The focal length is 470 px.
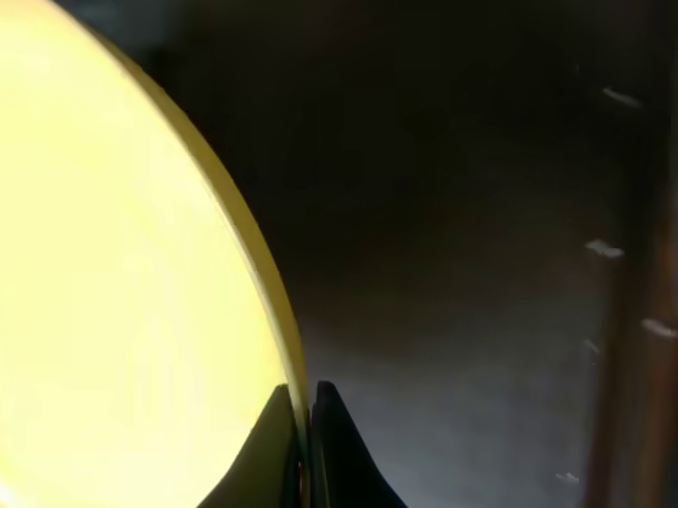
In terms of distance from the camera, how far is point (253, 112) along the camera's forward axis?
325 mm

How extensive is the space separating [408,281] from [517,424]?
0.088m

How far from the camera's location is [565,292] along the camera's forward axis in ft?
0.771

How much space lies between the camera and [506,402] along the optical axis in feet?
0.780

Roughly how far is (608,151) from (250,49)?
23.8 cm

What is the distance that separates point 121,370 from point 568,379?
198 mm

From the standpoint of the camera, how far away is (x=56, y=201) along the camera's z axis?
12.8cm

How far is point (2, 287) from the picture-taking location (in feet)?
0.462

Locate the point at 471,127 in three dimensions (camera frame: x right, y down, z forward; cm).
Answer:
(7.2, -7.0, 26.3)

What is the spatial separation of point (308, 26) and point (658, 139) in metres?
0.217

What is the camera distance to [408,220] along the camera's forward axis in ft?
0.886

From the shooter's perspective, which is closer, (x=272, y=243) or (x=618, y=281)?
(x=618, y=281)

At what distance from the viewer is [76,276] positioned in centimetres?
13.4

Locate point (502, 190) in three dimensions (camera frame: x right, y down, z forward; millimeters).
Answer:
(85, -34, 253)

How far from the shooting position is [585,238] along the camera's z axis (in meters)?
0.235

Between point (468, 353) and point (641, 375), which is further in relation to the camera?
point (468, 353)

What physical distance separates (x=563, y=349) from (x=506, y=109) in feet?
0.416

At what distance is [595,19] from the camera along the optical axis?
0.809 feet

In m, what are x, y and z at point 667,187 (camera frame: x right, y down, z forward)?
(0.148, -0.030, 0.223)

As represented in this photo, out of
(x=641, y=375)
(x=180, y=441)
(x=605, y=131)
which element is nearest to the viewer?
(x=180, y=441)

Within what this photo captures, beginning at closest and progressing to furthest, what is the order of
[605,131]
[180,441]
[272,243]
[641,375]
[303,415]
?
[303,415] → [180,441] → [641,375] → [605,131] → [272,243]

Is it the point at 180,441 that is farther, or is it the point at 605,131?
the point at 605,131

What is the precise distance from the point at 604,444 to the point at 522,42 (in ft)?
0.673
